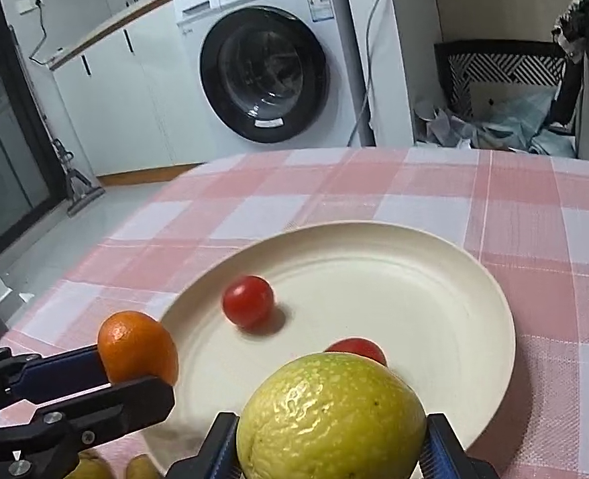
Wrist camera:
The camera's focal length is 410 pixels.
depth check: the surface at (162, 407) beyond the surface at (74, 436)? Yes.
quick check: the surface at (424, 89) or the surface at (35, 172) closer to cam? The surface at (424, 89).
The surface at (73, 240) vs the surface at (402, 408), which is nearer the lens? The surface at (402, 408).
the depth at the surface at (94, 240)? Roughly 1.69 metres.
